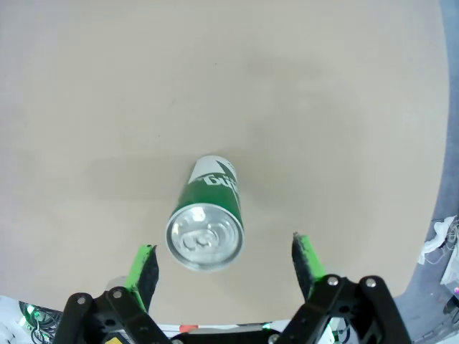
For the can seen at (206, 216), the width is 0.044 metres.
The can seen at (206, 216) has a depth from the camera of 0.160 metres.
